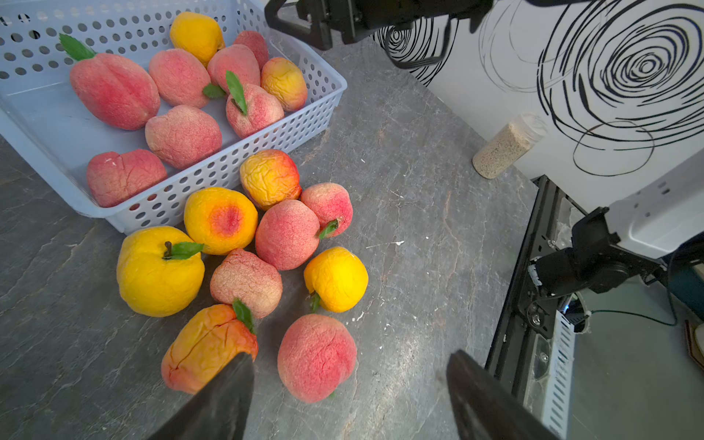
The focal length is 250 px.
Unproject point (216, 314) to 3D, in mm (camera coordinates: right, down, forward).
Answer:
(-115, 74, 212)

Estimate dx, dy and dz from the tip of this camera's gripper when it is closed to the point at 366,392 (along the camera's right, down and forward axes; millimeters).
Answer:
(18, 127, 179)

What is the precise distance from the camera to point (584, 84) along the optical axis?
1.650 ft

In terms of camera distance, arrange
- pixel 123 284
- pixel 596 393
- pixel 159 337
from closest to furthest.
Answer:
pixel 123 284 → pixel 159 337 → pixel 596 393

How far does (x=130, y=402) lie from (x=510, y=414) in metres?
0.287

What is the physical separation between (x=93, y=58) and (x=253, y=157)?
0.189 meters

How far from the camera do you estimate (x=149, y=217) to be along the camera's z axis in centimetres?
23.6

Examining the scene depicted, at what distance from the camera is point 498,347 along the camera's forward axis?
0.360 metres

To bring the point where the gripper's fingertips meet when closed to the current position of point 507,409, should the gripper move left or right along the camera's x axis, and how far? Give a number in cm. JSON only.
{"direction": "right", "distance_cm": 4.1}

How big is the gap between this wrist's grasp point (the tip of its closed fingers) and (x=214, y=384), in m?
0.046

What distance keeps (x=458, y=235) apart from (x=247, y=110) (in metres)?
0.376

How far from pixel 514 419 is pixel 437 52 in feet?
2.448

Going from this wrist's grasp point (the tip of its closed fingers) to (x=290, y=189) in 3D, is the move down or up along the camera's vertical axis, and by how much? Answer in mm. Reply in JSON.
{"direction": "up", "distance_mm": 87}

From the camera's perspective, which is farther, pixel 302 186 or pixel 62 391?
pixel 302 186

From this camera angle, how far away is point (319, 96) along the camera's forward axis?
40.6 centimetres

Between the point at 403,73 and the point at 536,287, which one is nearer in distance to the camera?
the point at 536,287

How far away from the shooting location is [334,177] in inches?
15.55

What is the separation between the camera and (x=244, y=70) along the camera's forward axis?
34.0 cm

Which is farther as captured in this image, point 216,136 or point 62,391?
point 216,136

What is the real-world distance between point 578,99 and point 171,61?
0.735 meters

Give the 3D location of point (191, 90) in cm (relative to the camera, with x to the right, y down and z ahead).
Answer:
(-20.3, -15.9, 31.7)

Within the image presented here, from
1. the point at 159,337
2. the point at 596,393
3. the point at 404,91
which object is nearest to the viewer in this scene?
the point at 159,337

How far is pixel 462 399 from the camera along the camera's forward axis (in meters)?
0.083

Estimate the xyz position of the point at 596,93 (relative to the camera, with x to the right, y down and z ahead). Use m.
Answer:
(0.501, -0.245, 0.500)

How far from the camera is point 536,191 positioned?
1.921ft

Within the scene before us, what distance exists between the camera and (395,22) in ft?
0.770

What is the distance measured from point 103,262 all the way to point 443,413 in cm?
40.0
